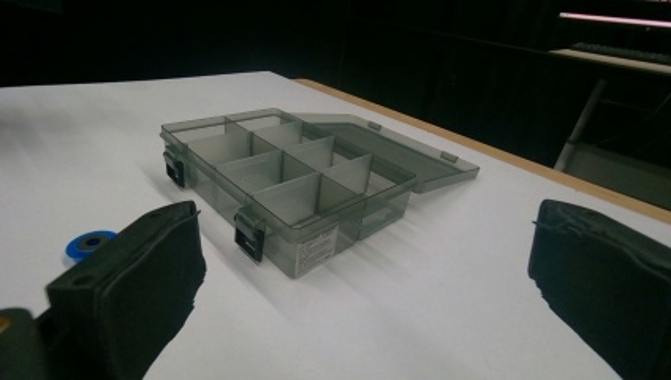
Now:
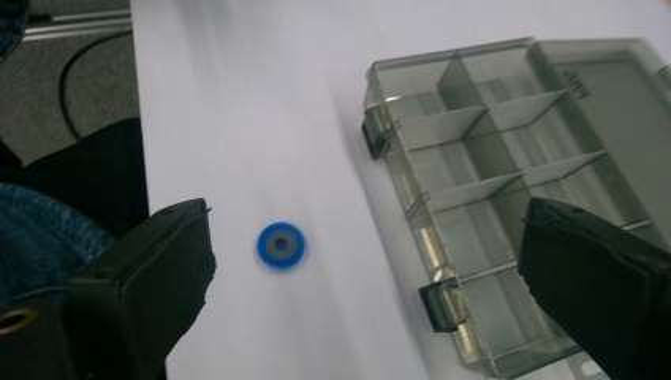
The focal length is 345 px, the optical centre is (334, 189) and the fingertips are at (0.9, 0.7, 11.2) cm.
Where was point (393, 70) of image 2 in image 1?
[182, 131]
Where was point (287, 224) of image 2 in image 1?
[99, 231]
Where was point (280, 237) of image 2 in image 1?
[92, 238]
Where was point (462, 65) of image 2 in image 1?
[237, 125]
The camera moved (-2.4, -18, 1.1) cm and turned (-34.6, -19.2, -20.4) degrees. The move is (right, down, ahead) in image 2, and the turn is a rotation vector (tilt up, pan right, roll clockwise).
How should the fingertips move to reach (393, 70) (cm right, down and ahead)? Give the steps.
Match in image 1: (182, 131)
Lens distortion: small
With the camera's turn undone = (182, 131) rotated by (34.6, 19.2, 20.4) degrees = (358, -174)
Disparity in y = -174 - 70 = -244 px
Pixels from centre = -174 - 189 = -363 px
Depth = (focal length * move down - pixels from centre * move ahead) / disparity = (345 * (-18) - (-363) * 1.1) / (-244) = (-6210 - (-399.3)) / (-244) = -5810.7 / (-244) = 23.8 cm
Right of the camera = (x - centre x) * depth / focal length = (393 - 334) * 23.8 / 345 = 4.1 cm
Down from the camera = (y - centre y) * depth / focal length = (70 - 189) * 23.8 / 345 = -8.2 cm
From the fingertips = (right, down, depth) - fingertips = (4.1, -8.2, 23.8) - (0.9, 0.7, 11.2) = (3.2, -8.9, 12.6) cm
Would closing now pinch that exact spot? no
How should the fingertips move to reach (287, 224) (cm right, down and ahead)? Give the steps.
Match in image 1: (99, 231)
Lens distortion: small
With the camera's turn undone = (99, 231) rotated by (34.6, 19.2, 20.4) degrees = (254, -49)
Disparity in y = -49 - 224 = -273 px
Pixels from centre = -49 - 189 = -238 px
Depth = (focal length * move down - pixels from centre * move ahead) / disparity = (345 * (-18) - (-238) * 1.1) / (-273) = (-6210 - (-261.8)) / (-273) = -5948.2 / (-273) = 21.8 cm
Right of the camera = (x - centre x) * depth / focal length = (287 - 334) * 21.8 / 345 = -3.0 cm
Down from the camera = (y - centre y) * depth / focal length = (224 - 189) * 21.8 / 345 = 2.2 cm
From the fingertips = (right, down, depth) - fingertips = (-3.0, 2.2, 21.8) - (0.9, 0.7, 11.2) = (-3.9, 1.5, 10.6) cm
Would closing now pinch that exact spot? no
